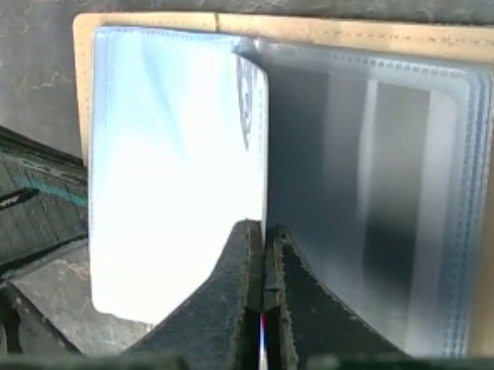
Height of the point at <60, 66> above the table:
0.0 centimeters.
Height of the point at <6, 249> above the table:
4.7 centimeters.
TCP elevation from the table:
2.2 centimeters.
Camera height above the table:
11.5 centimeters.
